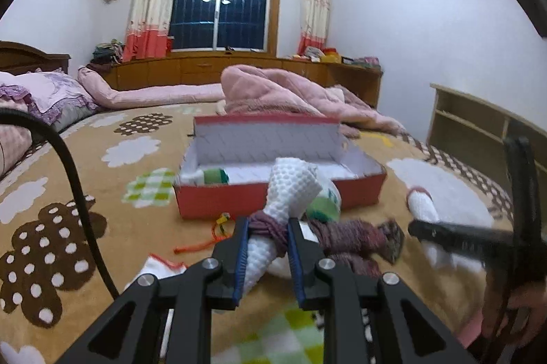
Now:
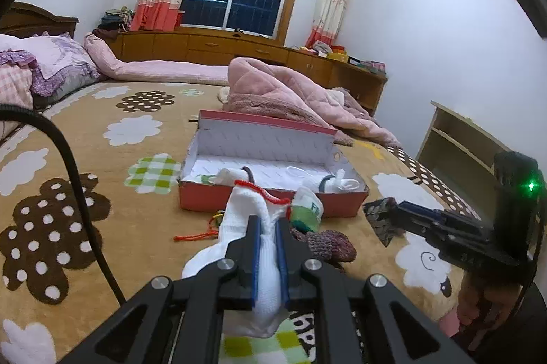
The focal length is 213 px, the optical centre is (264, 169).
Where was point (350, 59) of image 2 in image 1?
[343, 59]
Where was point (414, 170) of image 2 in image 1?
[427, 152]
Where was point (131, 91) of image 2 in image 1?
[128, 117]
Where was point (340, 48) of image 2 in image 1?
[332, 50]
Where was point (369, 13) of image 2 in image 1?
[353, 10]
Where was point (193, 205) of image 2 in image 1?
[192, 212]
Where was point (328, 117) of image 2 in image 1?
[330, 113]
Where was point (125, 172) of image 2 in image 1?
[122, 190]
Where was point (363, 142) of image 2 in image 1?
[370, 133]
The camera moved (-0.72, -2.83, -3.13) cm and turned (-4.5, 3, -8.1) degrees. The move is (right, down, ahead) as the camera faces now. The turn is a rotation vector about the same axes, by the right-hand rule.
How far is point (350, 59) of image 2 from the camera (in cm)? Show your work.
Same point in image 1: (343, 59)
Lens distortion: too large to triangulate
Depth by eye ~ 192.8 cm
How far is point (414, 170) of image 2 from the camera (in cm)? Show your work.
Same point in image 1: (427, 152)
Lens distortion: too large to triangulate
Depth by eye ~ 57.1 cm
